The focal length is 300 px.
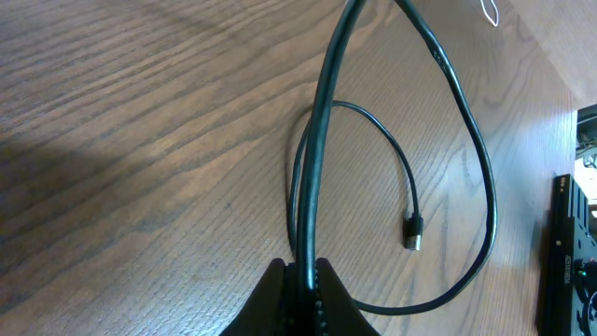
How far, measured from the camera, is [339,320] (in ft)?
0.198

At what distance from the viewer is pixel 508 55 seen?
0.580m

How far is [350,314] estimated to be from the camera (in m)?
0.063

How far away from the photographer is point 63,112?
0.548 ft

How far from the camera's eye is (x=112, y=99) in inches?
7.18

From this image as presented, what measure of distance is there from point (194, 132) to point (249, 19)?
12.1 cm

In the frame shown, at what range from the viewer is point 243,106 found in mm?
230

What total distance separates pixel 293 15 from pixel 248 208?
0.640 feet

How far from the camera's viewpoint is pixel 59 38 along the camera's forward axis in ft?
0.580

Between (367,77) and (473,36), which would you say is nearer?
(367,77)

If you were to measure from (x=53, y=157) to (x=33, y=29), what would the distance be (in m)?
0.078

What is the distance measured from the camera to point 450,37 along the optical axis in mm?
463

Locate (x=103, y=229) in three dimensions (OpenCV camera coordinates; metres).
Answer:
(-0.106, 0.033, 0.161)

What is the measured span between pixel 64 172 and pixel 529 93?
0.718m

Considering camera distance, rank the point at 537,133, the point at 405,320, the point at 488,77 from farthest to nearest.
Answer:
the point at 537,133, the point at 488,77, the point at 405,320

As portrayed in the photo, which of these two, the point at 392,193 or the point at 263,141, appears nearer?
the point at 263,141

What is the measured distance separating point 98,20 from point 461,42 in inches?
19.37

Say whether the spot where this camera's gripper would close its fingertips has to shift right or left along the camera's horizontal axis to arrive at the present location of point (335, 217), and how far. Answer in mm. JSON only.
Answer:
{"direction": "right", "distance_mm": 29}

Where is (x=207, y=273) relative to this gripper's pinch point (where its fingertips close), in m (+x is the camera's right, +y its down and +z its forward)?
(-0.055, 0.029, 0.087)

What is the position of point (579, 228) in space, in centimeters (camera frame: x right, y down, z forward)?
(41.1, 8.8, 44.2)

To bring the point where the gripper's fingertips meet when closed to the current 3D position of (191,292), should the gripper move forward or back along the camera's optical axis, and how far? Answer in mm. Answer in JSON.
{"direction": "forward", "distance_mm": 79}

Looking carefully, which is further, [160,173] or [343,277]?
[343,277]

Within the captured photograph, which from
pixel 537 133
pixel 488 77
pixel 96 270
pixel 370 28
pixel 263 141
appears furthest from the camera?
pixel 537 133

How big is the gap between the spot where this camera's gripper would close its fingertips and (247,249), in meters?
0.111

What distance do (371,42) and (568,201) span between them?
0.413 m

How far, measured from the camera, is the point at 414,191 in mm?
303

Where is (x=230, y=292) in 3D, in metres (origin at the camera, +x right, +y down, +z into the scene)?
(-0.043, 0.077, 0.186)
